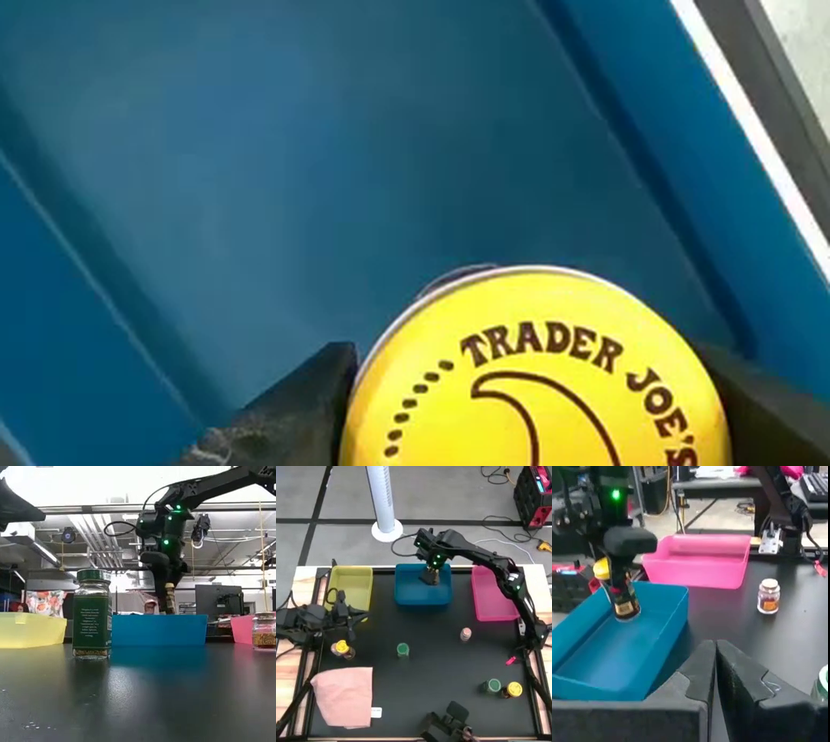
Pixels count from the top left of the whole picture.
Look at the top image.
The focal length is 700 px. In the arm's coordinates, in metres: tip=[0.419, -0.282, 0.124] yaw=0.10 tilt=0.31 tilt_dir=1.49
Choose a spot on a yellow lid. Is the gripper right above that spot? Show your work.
Yellow lid: pixel (531, 458)
Going straight down, the gripper lands at: (536, 382)
Offset right in the image ≈ -0.004 m
Offset up in the image ≈ -0.003 m
Image right, in the arm's axes = (cos(yaw), sin(yaw)) = (cos(0.10), sin(0.10)) = (0.995, 0.100)
Image up, in the arm's axes = (-sin(yaw), cos(yaw)) = (-0.100, 0.995)
Move = offset right · image right + offset up · image up = -0.004 · (0.995, 0.100) + (-0.003) · (-0.100, 0.995) = (-0.004, -0.003) m
New position = tip + move = (0.419, -0.282) + (-0.004, -0.003) = (0.415, -0.285) m
Distance to move = √((-0.004)² + (-0.003)²) = 0.005 m
Lined up (within 0.02 m)? 0.005 < 0.02, so yes
